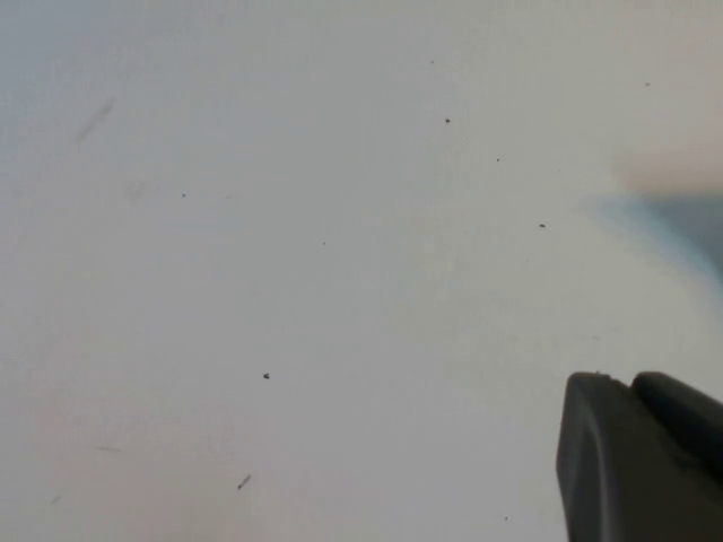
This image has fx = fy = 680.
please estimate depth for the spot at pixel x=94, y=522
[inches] About 9 inches from the camera.
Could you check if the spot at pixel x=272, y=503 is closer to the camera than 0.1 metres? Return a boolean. false
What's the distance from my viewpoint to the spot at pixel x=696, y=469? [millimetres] The spot at pixel x=696, y=469 sits about 79 millimetres away.
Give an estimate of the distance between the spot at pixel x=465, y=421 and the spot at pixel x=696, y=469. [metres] My estimate is 0.17 metres.
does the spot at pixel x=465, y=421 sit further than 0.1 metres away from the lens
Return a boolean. true
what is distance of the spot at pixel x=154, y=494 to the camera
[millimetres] The camera is 238 millimetres from the spot at pixel x=154, y=494.
